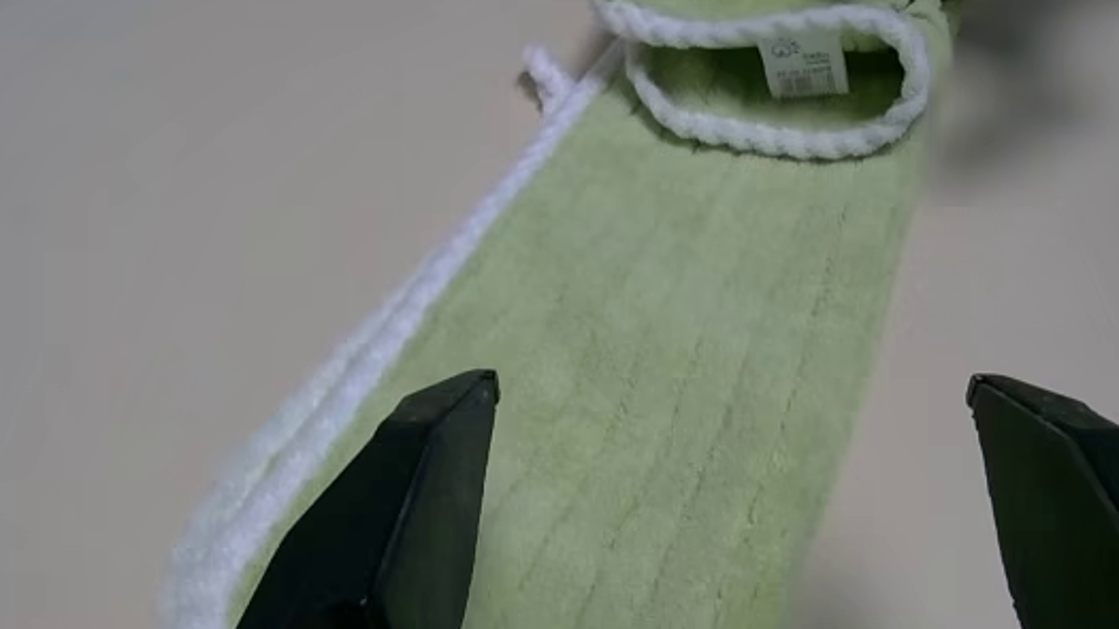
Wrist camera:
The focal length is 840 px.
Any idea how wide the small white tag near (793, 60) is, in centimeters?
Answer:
I'd put it at 2.6 cm.
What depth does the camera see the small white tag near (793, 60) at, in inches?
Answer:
The depth is 11.0 in.
